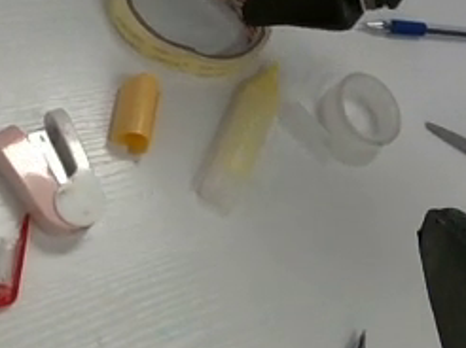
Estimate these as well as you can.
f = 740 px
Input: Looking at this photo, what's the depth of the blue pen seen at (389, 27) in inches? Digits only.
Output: 20.9
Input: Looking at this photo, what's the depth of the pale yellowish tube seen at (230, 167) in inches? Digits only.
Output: 17.0
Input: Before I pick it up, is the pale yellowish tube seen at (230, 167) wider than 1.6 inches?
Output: nope
